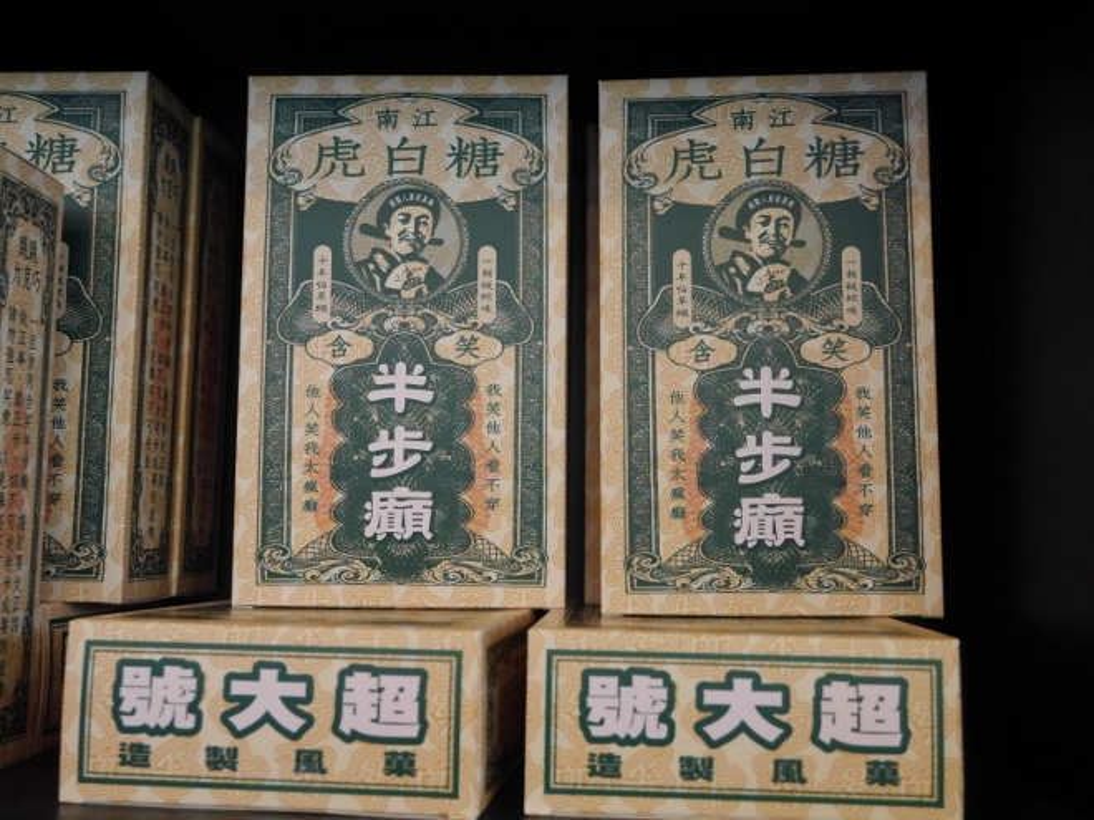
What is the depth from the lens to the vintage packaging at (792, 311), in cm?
52.2
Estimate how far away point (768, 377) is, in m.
0.494
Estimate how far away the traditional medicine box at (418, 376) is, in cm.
52.9
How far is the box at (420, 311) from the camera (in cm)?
52.9
